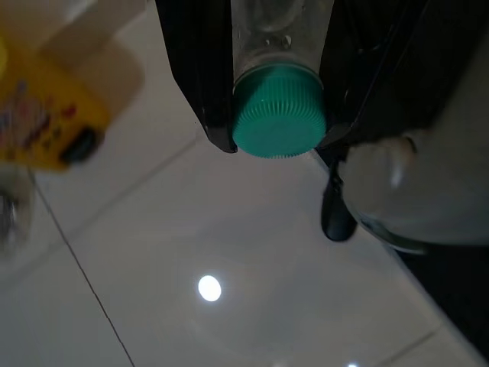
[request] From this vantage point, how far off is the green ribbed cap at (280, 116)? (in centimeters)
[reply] 7.8
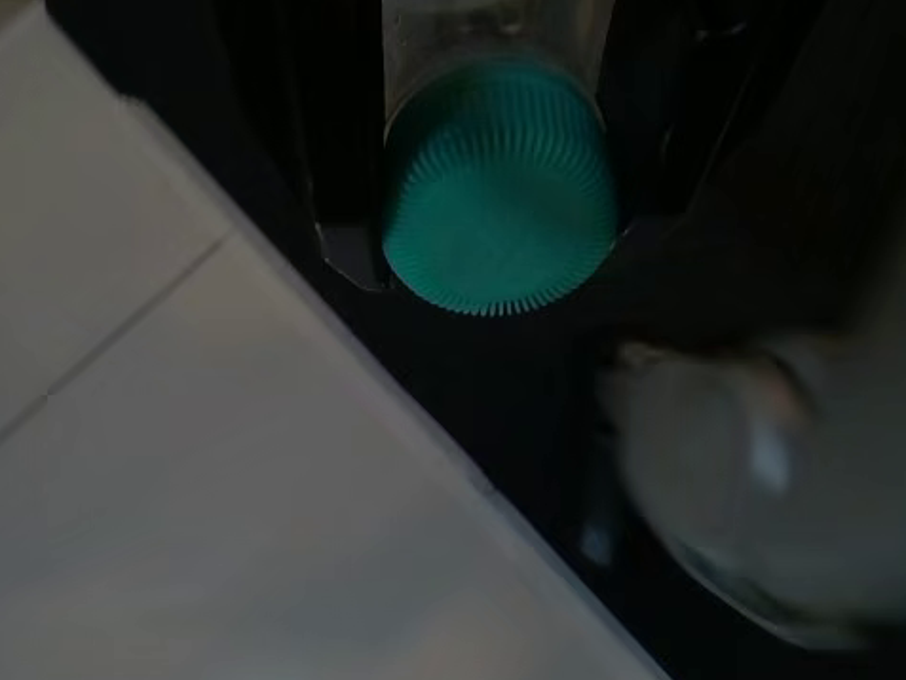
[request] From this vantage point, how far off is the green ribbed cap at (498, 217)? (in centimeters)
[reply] 8.3
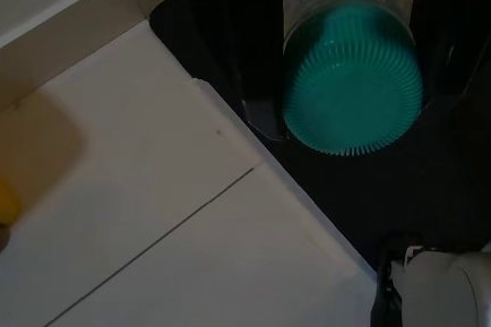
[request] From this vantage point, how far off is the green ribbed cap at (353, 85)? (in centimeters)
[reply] 8.2
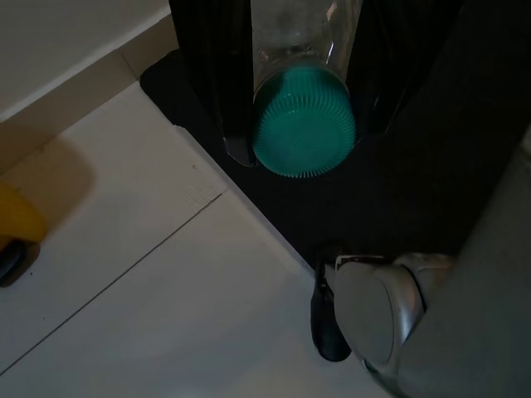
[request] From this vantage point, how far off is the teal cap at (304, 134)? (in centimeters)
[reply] 8.4
